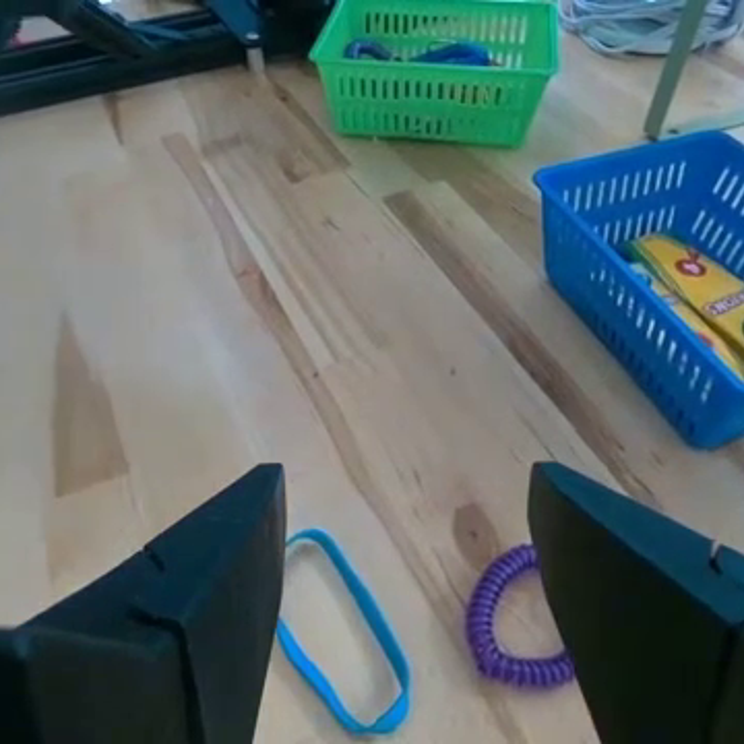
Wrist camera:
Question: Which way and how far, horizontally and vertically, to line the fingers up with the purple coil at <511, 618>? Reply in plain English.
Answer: Move 4.4cm right and 11.0cm down to align with the purple coil at <511, 618>.

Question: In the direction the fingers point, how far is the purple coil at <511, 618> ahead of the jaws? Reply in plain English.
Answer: 9.5cm more.

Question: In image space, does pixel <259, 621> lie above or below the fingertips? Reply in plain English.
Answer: In the camera image, pixel <259, 621> is below the fingertips.

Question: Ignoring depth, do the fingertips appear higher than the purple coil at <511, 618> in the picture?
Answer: Yes.

